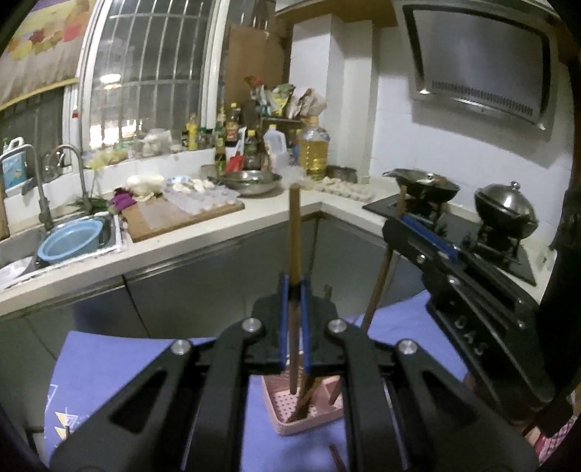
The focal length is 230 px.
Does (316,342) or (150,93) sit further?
(150,93)

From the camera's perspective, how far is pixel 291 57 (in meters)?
1.08

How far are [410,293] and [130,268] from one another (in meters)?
0.88

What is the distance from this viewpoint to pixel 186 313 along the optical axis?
637 millimetres

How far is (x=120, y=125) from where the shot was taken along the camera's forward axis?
802mm

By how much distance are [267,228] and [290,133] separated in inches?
24.34

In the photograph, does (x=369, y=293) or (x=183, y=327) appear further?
(x=369, y=293)

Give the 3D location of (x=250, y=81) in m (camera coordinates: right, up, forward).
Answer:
(-0.201, 0.767, 0.932)

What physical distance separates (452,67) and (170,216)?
1246 mm

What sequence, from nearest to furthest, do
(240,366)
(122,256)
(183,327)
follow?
(240,366) < (122,256) < (183,327)

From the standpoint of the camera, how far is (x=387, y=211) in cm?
81.3

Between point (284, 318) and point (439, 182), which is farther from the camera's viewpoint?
point (439, 182)

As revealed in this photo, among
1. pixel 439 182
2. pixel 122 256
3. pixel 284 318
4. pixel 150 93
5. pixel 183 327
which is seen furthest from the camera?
pixel 150 93

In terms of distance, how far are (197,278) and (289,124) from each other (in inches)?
35.60

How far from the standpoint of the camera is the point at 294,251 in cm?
11.3

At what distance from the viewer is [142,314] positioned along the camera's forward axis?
0.52 meters

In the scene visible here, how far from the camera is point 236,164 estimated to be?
1030 millimetres

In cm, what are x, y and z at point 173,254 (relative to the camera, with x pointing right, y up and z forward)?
(-30.9, -5.0, 54.4)

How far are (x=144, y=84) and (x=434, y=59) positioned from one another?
140.9 cm

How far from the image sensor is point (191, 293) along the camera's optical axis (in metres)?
0.63

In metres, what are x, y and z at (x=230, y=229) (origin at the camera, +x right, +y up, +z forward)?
(-0.175, 0.020, 0.651)

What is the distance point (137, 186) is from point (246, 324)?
35.96 inches

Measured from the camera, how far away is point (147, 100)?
862 millimetres
